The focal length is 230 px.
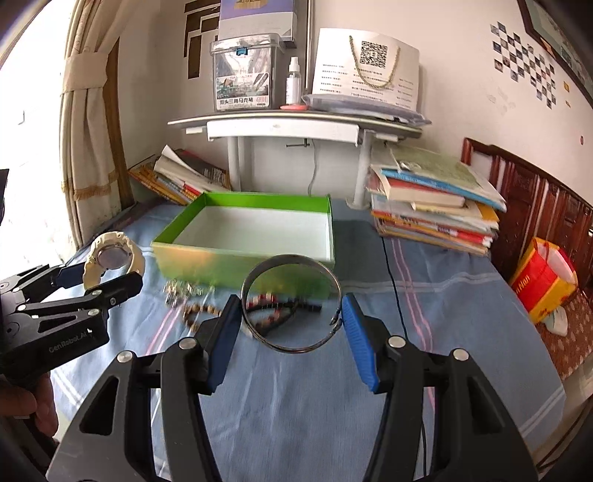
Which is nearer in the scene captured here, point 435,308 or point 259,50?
point 435,308

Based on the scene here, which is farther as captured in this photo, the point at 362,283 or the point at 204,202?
the point at 204,202

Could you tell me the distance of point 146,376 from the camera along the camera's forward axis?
58mm

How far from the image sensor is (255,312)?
0.989 feet

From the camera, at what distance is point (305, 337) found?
0.268 meters

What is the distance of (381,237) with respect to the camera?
45.4 cm

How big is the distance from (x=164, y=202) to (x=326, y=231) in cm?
47.4

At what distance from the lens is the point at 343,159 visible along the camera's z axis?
0.603 metres

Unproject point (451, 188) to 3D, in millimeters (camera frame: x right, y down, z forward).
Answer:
(296, -98, 344)

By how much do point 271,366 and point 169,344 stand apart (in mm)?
136

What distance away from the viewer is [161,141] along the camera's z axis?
61.9 centimetres

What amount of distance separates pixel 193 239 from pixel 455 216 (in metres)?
0.518

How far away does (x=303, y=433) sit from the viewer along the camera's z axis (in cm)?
16.5

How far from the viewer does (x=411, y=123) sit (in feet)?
1.038

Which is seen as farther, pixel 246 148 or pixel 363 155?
pixel 246 148

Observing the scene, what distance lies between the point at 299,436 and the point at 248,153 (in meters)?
0.661

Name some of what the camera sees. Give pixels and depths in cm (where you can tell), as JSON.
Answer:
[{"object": "green box", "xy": [245, 260], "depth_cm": 29.5}, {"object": "white shelf", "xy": [293, 126], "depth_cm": 31.4}, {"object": "silver bangle", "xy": [293, 302]}, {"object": "red-yellow bag", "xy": [541, 278]}]

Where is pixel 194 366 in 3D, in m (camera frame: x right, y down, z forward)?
(-0.034, 0.043, 0.065)
